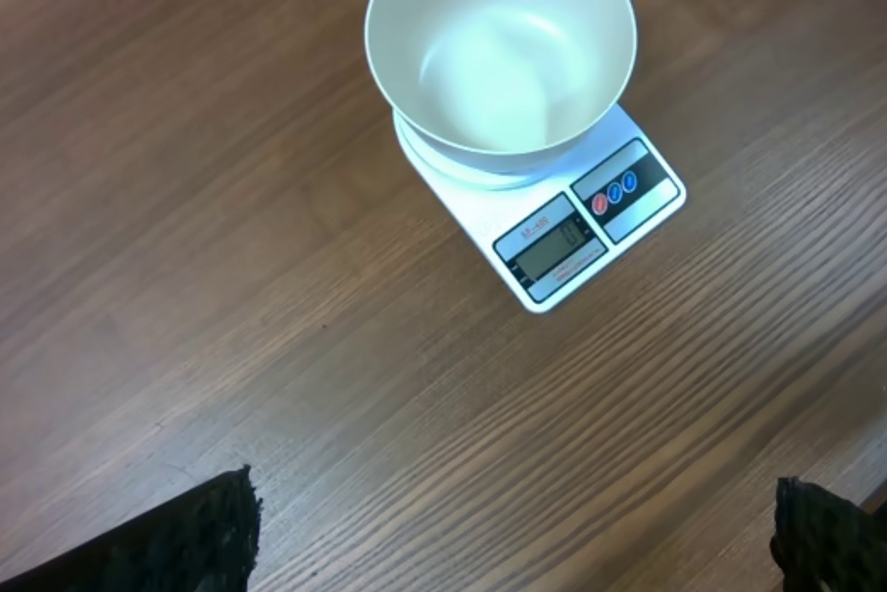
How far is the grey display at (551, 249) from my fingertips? 31.4 cm.
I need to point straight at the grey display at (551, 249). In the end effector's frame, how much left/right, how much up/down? Right: 1.8 cm and down: 6.6 cm.
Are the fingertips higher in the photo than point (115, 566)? Yes.
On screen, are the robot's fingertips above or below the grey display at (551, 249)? Below.
